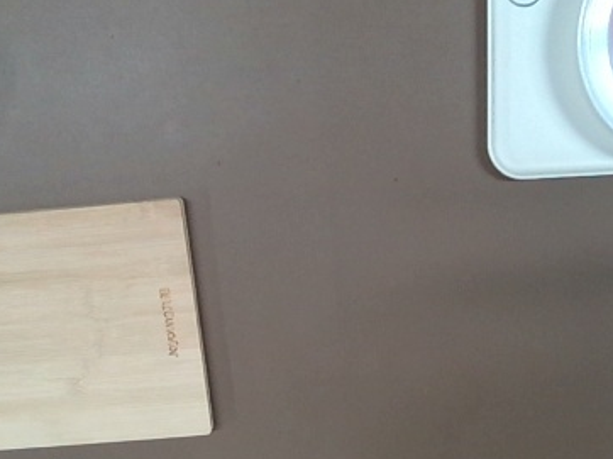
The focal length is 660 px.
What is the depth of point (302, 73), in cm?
59.9
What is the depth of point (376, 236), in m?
0.631
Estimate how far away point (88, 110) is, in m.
0.605
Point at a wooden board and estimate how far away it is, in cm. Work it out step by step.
Location: (65, 310)
Endpoints: (13, 213), (34, 446)
Apparent size = sqrt((34 - 13)^2 + (446 - 213)^2) = 234 px
True size: about 23.7 cm
Depth = focal length * true size / apparent size = 660 * 23.7 / 234 = 66.8 cm
